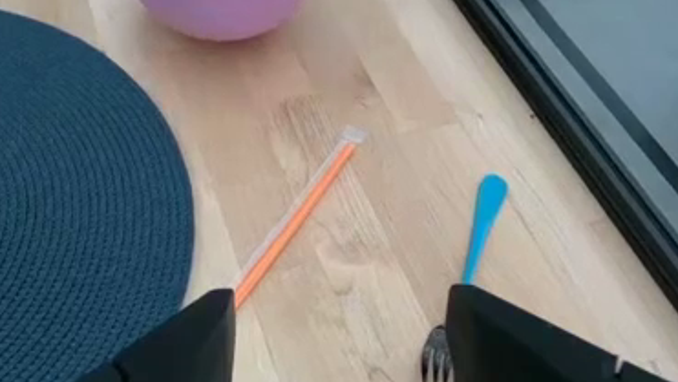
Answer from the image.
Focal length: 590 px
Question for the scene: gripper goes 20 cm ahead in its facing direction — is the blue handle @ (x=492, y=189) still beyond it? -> yes
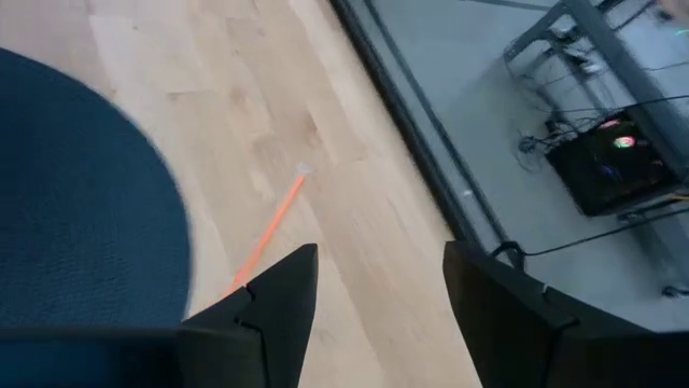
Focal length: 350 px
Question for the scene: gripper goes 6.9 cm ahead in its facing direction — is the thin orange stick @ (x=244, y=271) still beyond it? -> yes
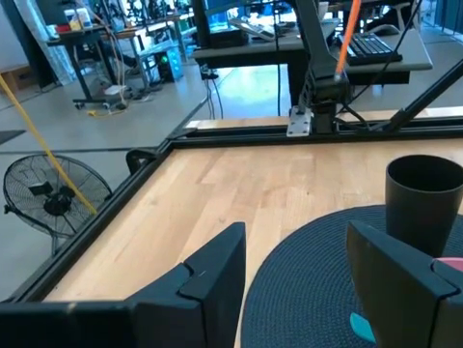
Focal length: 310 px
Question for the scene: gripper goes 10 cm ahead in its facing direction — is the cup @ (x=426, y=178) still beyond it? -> yes
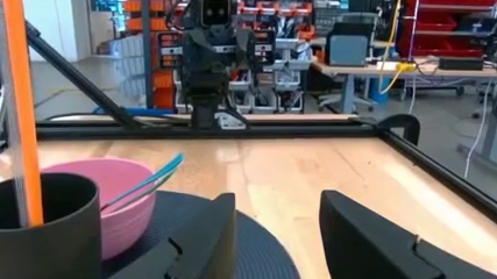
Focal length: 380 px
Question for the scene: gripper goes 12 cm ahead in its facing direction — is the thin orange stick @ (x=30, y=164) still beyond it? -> no
